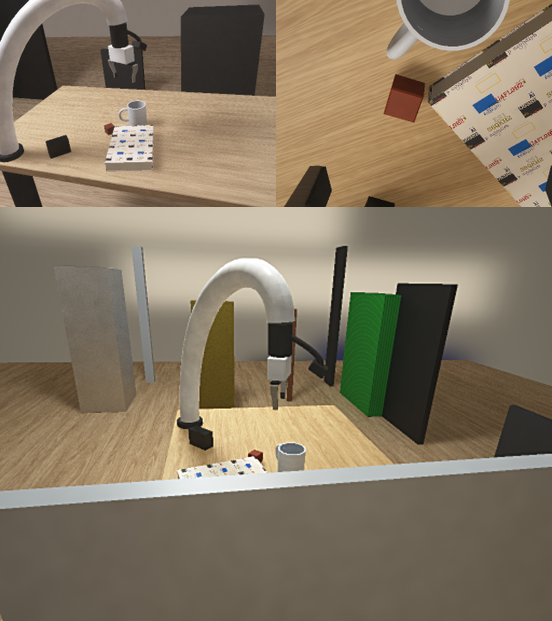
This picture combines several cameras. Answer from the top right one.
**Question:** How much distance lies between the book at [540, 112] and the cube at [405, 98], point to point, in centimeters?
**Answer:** 12.9 cm

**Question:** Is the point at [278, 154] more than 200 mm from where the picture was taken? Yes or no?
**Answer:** Yes

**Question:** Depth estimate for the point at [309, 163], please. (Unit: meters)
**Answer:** 0.386 m

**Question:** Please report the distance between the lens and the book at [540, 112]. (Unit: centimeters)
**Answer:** 28.9 cm

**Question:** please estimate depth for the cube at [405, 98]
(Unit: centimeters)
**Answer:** 29.4 cm

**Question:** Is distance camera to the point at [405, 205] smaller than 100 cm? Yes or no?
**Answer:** Yes

